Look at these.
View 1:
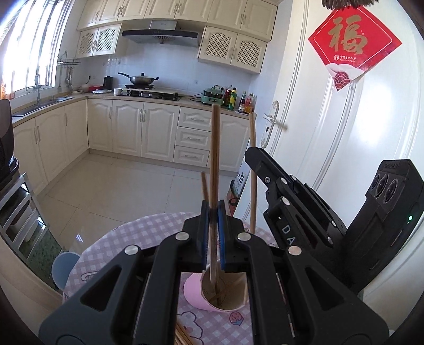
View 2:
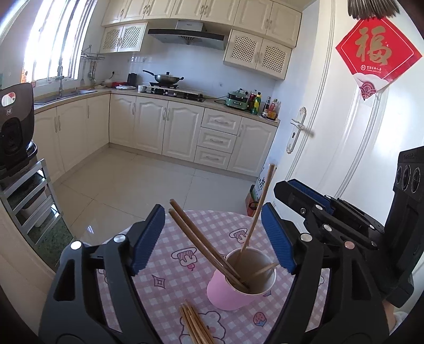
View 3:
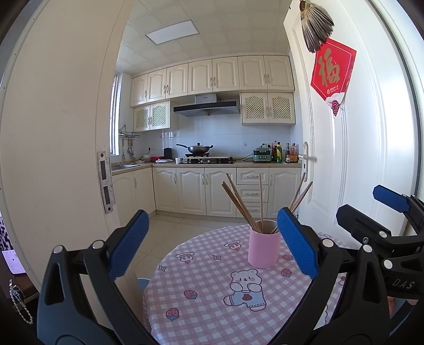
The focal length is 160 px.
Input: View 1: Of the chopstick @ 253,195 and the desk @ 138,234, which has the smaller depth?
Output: The chopstick is closer.
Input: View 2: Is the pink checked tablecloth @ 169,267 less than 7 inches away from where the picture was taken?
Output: No
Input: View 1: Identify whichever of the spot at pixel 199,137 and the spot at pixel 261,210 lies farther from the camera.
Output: The spot at pixel 199,137, by depth.
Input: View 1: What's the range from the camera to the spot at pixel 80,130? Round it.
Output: 57 inches from the camera.
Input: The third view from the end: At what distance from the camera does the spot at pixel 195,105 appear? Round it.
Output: Somewhere near 64 inches.
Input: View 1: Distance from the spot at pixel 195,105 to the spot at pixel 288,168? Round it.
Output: Just about 50 inches.
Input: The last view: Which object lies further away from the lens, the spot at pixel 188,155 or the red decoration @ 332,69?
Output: It's the spot at pixel 188,155.
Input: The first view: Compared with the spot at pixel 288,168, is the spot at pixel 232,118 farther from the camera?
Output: Yes
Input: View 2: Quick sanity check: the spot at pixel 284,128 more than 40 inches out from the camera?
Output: Yes
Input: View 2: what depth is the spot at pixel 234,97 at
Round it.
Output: I'd estimate 66 inches.
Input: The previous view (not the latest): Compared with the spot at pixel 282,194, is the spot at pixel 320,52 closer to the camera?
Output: No
